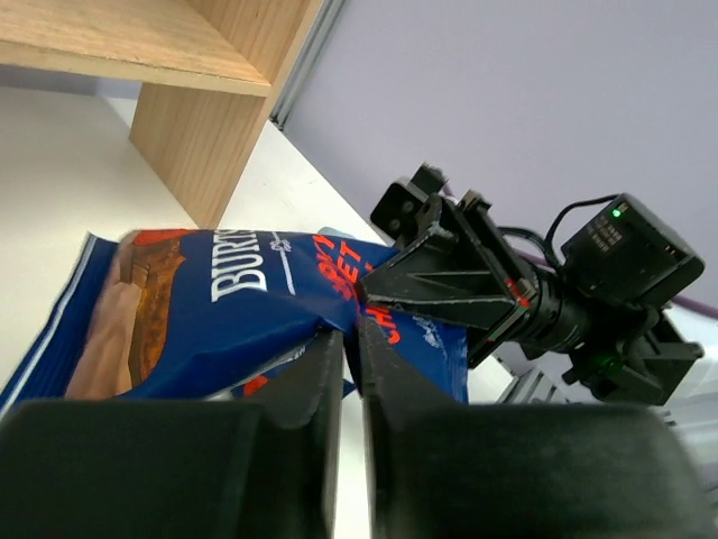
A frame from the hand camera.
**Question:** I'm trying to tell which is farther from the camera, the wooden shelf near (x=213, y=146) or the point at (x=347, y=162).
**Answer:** the point at (x=347, y=162)

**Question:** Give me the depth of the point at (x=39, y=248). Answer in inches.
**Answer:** 16.6 inches

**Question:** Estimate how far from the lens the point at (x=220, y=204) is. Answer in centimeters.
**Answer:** 53.9 centimeters

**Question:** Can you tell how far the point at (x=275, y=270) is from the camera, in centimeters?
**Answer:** 16.0 centimeters

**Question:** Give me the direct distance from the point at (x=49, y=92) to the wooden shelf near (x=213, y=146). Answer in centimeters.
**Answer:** 27.7 centimeters

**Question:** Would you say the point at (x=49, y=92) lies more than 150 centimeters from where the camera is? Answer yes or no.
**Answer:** no

